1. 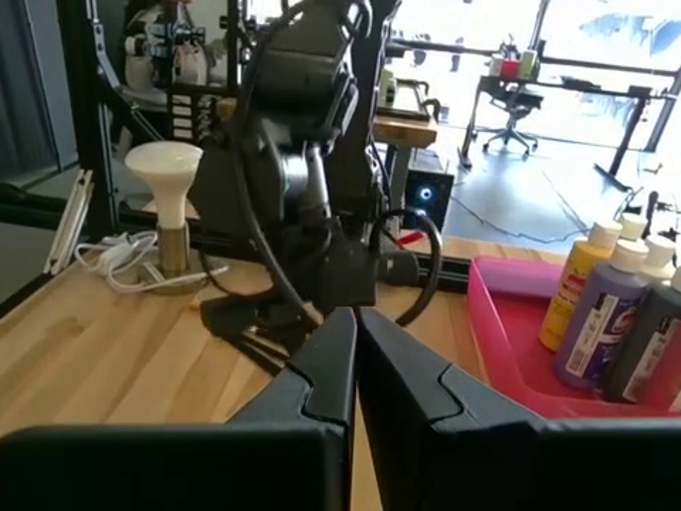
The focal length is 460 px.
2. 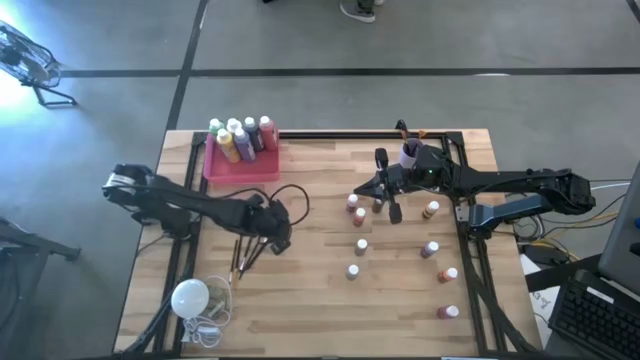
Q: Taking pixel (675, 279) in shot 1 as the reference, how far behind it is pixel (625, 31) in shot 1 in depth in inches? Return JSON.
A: {"result_in": 128.9}
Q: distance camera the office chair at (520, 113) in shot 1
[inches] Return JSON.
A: {"result_in": 157.8}
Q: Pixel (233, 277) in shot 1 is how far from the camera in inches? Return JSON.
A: {"result_in": 24.6}
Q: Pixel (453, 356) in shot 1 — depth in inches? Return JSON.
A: {"result_in": 21.0}
